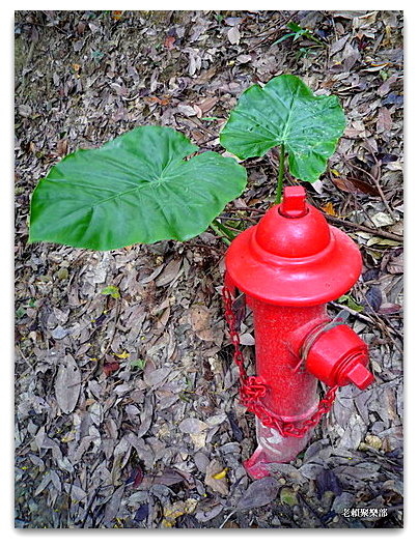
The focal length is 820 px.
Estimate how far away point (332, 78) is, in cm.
258.4
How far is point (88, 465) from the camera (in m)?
2.201
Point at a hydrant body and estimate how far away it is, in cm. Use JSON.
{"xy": [294, 323], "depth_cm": 177.6}
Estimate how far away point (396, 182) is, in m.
2.372
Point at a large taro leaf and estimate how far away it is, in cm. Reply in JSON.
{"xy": [133, 192], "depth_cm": 182.5}
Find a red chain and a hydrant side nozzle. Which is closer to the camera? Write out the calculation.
Red chain: at (259, 389), depth ≈ 195.8 cm
Hydrant side nozzle: at (339, 357), depth ≈ 172.8 cm
Compare the depths: 172.8 < 195.8
Closer: hydrant side nozzle
